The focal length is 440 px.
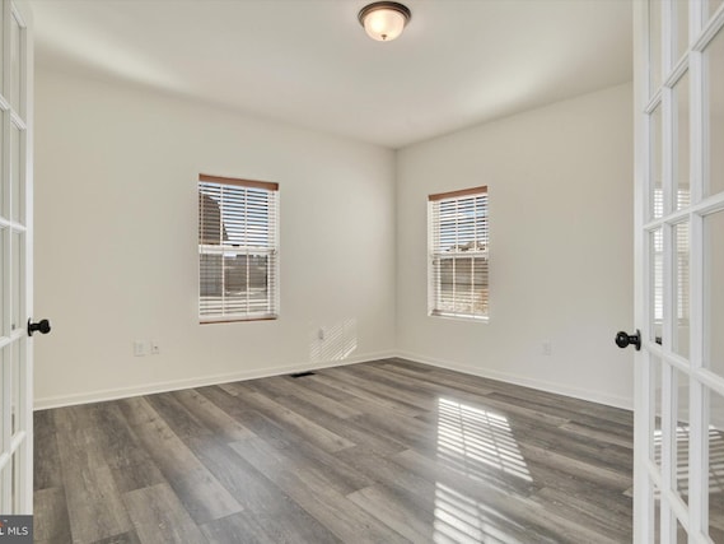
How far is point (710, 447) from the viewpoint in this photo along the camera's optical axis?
2.71ft

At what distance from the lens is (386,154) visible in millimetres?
5586

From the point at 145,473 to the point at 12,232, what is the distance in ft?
5.11

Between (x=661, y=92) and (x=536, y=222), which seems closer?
(x=661, y=92)

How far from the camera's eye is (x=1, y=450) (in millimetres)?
1252

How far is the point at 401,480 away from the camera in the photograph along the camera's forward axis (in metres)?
2.28

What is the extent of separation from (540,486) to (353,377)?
2492 millimetres

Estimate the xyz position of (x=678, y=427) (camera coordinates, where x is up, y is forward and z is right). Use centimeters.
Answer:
(-35, 101, 71)

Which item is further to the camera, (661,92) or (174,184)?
(174,184)

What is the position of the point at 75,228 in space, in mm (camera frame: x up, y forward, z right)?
(350, 3538, -2321)

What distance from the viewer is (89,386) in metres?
3.59

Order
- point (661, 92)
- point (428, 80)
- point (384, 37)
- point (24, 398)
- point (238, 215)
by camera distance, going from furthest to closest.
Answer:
point (238, 215)
point (428, 80)
point (384, 37)
point (24, 398)
point (661, 92)

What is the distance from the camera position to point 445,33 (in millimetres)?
2909

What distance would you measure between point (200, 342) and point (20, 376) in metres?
2.76

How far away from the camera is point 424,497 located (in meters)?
2.12

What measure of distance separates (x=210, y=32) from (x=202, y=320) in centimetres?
248

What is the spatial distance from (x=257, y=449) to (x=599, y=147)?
354 centimetres

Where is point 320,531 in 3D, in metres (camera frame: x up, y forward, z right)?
(-1.08, 1.83, -0.17)

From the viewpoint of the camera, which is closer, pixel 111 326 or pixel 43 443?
pixel 43 443

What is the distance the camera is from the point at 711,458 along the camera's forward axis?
82cm

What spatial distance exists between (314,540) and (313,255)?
3.39m

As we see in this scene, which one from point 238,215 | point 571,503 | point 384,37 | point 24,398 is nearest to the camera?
point 24,398

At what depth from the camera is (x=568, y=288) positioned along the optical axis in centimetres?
397
